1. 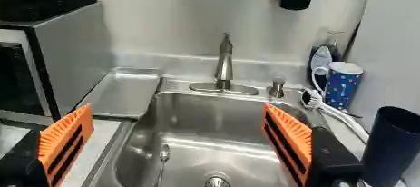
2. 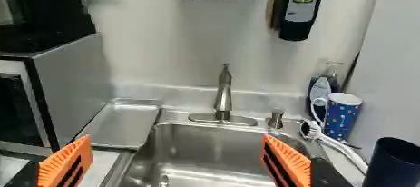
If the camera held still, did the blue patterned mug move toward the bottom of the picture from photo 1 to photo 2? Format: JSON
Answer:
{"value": "yes"}
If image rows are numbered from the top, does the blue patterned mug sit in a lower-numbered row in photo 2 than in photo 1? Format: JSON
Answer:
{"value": "no"}
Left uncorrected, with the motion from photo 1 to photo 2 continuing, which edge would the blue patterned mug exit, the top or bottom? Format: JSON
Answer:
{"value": "bottom"}
